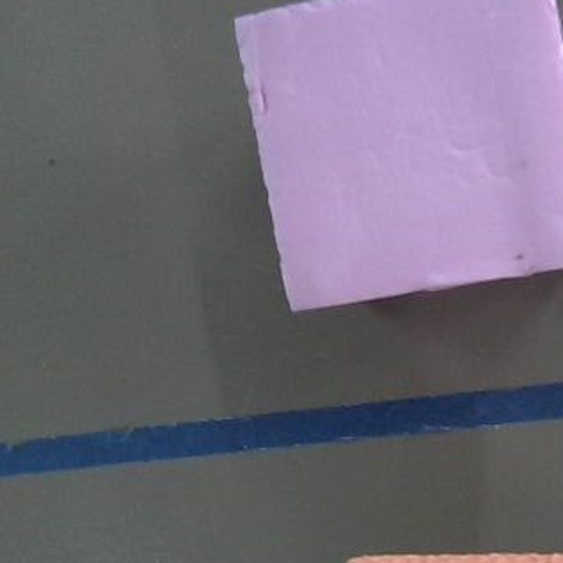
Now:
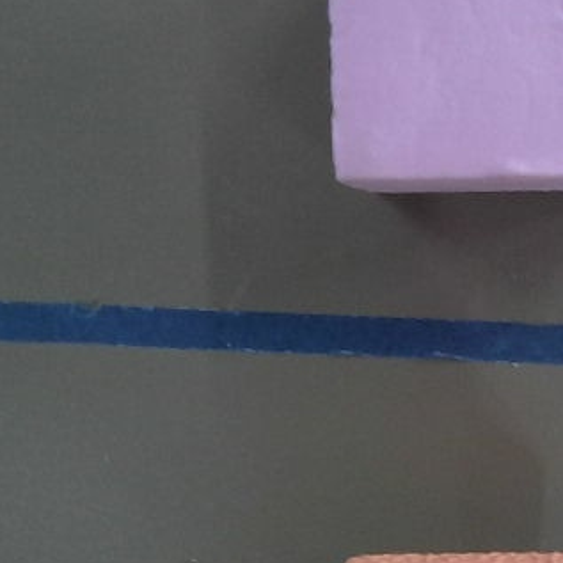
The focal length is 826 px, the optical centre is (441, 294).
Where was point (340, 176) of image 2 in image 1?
[294, 309]
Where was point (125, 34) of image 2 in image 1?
[120, 197]
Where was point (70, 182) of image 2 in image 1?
[92, 328]
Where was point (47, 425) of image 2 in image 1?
[102, 539]
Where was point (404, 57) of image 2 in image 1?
[330, 205]
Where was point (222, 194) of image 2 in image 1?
[220, 318]
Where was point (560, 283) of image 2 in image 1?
[522, 350]
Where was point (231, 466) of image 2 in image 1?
[263, 552]
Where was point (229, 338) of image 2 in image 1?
[245, 441]
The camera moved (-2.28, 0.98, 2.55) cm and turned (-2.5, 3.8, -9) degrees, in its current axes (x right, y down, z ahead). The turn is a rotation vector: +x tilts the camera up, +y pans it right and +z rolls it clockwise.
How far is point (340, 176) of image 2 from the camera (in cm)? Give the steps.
Match in image 1: (294, 309)
Lens distortion: small
Without the rotation = (294, 309) rotated by (2.5, -3.8, 9) degrees = (239, 245)
Shift in x = 239 − 340 = -101 px
Pixels from centre = 239 − 441 = -202 px
Depth = (focal length × move right − pixels from centre × move ahead) ÷ shift = (826 × (-2.28) − (-202) × 2.55) ÷ (-101) = (-1883.28 − (-515.1)) ÷ (-101) = -1368.18 ÷ (-101) = 13.5 cm
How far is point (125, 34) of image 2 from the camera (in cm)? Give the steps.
Match in image 1: (120, 197)
Lens distortion: small
Without the rotation = (120, 197) rotated by (2.5, -3.8, 9) degrees = (76, 102)
Shift in y = 102 − 34 = 68 px
Pixels from centre = 102 − 294 = -192 px
Depth = (focal length × move down − pixels from centre × move ahead) ÷ shift = (826 × 0.98 − (-192) × 2.55) ÷ 68 = (809.48 − (-489.6)) ÷ 68 = 1299.08 ÷ 68 = 19.1 cm
